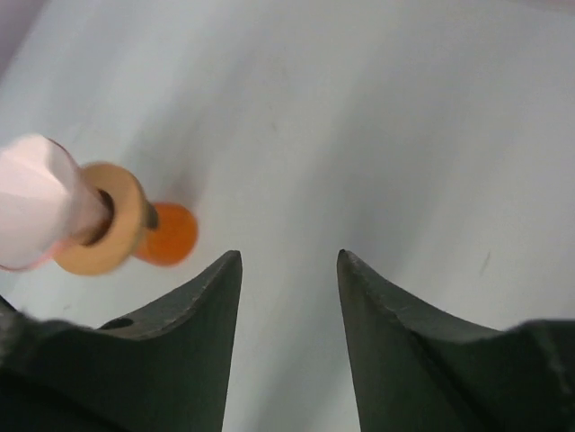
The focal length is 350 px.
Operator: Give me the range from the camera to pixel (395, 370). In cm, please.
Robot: 7.0 cm
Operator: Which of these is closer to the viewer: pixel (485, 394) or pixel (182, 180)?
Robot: pixel (485, 394)
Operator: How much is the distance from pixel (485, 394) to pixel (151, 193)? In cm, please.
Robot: 52.6 cm
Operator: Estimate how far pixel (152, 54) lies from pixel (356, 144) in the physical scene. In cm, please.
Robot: 36.8 cm
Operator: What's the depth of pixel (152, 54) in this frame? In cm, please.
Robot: 55.9 cm
